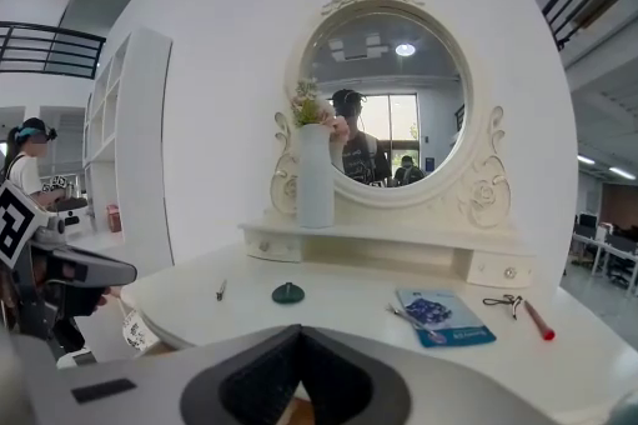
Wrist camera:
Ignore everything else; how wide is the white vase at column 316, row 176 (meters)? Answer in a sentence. From the image, the width of the white vase at column 316, row 176 is estimated at 0.079 meters.
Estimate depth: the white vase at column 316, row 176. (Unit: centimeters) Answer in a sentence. From the lens, the white vase at column 316, row 176 is about 41.3 centimeters away.
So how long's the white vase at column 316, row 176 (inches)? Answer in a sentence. The actual length of the white vase at column 316, row 176 is close to 9.2 inches.
